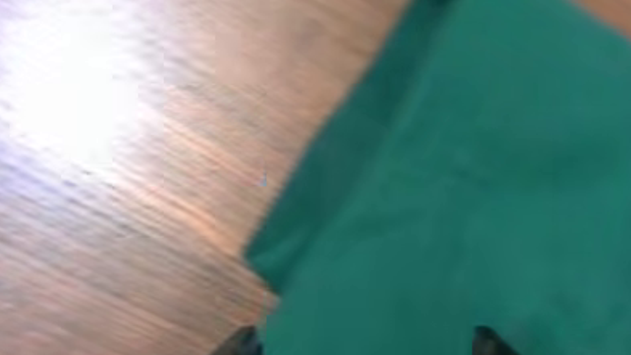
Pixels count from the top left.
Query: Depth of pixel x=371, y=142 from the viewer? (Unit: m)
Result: 0.196 metres
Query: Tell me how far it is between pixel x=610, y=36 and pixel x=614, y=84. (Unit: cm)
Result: 1.9 centimetres
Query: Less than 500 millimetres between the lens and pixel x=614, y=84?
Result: yep
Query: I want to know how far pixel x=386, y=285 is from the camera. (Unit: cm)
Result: 19.6 centimetres
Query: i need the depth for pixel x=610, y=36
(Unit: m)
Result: 0.197 metres
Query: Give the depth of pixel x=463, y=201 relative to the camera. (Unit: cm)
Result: 19.9 centimetres
